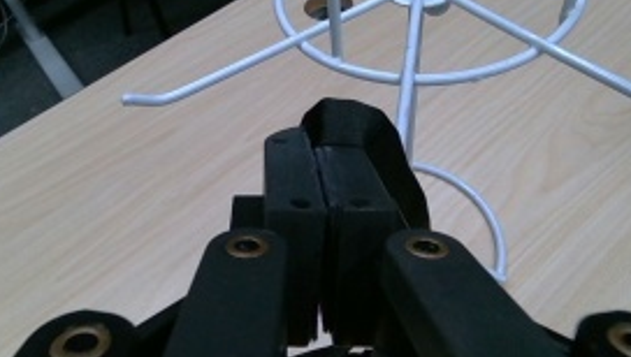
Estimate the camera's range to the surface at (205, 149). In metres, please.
0.411 m.
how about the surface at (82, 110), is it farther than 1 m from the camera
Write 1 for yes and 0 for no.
0
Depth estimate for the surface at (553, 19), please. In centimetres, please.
Estimated at 47.1 cm.
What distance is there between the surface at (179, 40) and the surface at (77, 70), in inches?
Roughly 45.7 in in a straight line.
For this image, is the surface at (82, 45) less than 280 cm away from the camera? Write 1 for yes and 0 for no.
1
